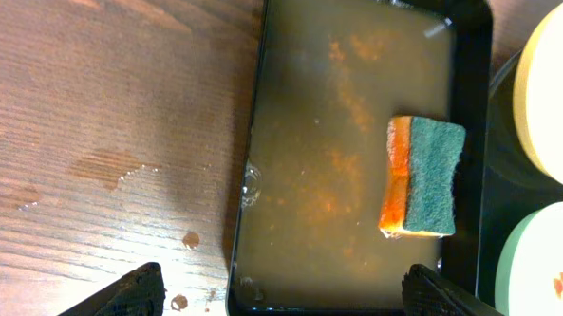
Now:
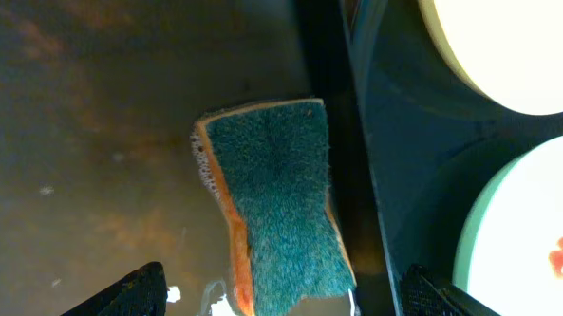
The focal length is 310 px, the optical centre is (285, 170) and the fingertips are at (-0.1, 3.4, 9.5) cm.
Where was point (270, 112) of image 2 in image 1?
[438, 124]
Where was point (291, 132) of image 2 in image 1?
[446, 137]
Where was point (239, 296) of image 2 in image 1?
[386, 218]
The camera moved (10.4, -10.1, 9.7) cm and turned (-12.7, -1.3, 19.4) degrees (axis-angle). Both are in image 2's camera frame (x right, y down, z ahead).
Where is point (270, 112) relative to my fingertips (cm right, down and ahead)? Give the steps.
Same point in image 1: (438, 124)
Lens distortion: small
With the camera's turn undone = (438, 124) rotated by (12.7, 1.3, -19.4) degrees = (421, -5)
Parallax in x = 421 − 270 = 151 px
Pixels from centre = 421 − 285 = 136 px
Depth = (focal length × move right − pixels from centre × move ahead) / parallax = (310 × 10.4 − 136 × 9.7) / 151 = (3224 − 1319.2) / 151 = 1904.8 / 151 = 12.6 cm
Right of the camera = (x − centre x) × depth / focal length = (270 − 285) × 12.6 / 310 = -0.6 cm
Down from the camera = (y − centre y) × depth / focal length = (112 − 170) × 12.6 / 310 = -2.4 cm
Offset = (right, down, depth) − fingertips = (-0.6, -2.4, 12.6) − (-0.1, 3.4, 9.5) = (-0.5, -5.8, 3.1) cm
Would closing now pinch that exact spot? no
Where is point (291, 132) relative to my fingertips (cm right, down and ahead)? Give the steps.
Same point in image 1: (446, 137)
Lens distortion: small
With the camera's turn undone = (446, 137) rotated by (12.7, 1.3, -19.4) degrees = (433, 6)
Parallax in x = 433 − 291 = 142 px
Pixels from centre = 433 − 285 = 148 px
Depth = (focal length × move right − pixels from centre × move ahead) / parallax = (310 × 10.4 − 148 × 9.7) / 142 = (3224 − 1435.6) / 142 = 1788.4 / 142 = 12.6 cm
Right of the camera = (x − centre x) × depth / focal length = (291 − 285) × 12.6 / 310 = 0.2 cm
Down from the camera = (y − centre y) × depth / focal length = (132 − 170) × 12.6 / 310 = -1.5 cm
Offset = (right, down, depth) − fingertips = (0.2, -1.5, 12.6) − (-0.1, 3.4, 9.5) = (0.3, -4.9, 3.1) cm
Would closing now pinch that exact spot? no
